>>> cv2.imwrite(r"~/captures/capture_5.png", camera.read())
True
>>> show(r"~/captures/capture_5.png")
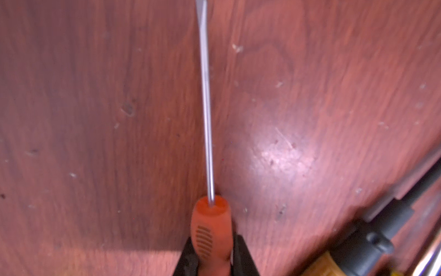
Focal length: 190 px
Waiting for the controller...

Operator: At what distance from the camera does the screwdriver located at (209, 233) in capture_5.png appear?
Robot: Close to 0.072 m.
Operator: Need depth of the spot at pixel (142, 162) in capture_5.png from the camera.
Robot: Somewhere near 0.075 m.
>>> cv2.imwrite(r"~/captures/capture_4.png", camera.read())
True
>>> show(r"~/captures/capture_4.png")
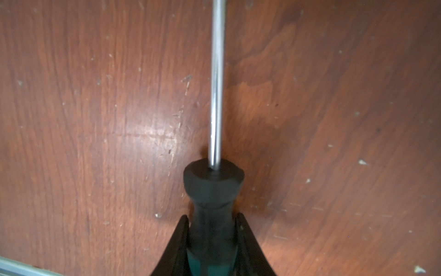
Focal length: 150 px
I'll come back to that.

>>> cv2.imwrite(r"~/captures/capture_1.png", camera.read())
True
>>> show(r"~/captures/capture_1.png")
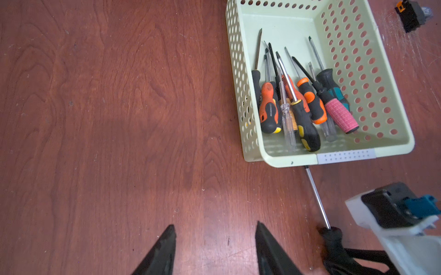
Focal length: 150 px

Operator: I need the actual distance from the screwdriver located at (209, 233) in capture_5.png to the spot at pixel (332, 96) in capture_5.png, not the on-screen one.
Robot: Best guess: 0.068 m.
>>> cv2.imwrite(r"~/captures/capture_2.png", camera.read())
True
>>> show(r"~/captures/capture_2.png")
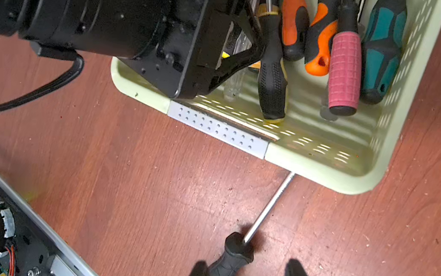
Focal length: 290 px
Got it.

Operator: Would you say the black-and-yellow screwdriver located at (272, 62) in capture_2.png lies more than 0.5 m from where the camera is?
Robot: No.
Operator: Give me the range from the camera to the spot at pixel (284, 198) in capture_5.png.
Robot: 0.089 m, roughly.
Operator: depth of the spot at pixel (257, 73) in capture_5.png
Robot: The depth is 0.066 m.
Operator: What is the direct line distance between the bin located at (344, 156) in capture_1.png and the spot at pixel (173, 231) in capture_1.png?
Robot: Roughly 0.192 m.
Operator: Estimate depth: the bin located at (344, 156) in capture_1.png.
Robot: Its depth is about 0.175 m.
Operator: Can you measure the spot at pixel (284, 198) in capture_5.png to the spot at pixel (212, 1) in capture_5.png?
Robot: Straight line: 0.080 m.
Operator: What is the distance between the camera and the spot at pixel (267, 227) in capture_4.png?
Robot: The camera is 0.100 m from the spot at pixel (267, 227) in capture_4.png.
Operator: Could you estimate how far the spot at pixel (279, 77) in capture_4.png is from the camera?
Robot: It's roughly 0.074 m from the lens.
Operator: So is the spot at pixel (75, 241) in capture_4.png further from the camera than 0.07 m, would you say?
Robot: Yes.
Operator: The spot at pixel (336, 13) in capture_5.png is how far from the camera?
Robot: Maybe 0.061 m.
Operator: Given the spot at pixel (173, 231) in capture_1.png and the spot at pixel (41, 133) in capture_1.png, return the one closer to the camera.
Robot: the spot at pixel (173, 231) in capture_1.png
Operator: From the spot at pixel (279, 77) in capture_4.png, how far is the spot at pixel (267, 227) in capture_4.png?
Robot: approx 0.086 m
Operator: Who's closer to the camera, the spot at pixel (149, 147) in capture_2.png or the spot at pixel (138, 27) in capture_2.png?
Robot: The spot at pixel (138, 27) in capture_2.png is closest.
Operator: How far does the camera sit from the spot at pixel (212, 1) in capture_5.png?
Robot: 0.057 m from the camera.
